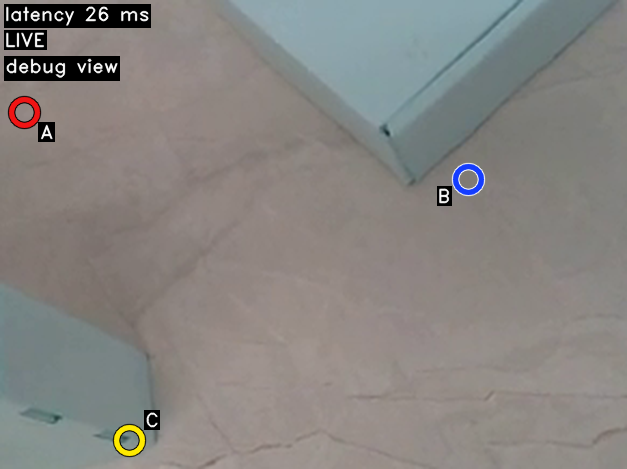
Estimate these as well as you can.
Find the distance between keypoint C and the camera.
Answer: 31.9 cm
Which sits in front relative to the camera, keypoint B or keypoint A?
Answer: Keypoint B
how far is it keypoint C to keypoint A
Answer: 19.5 cm
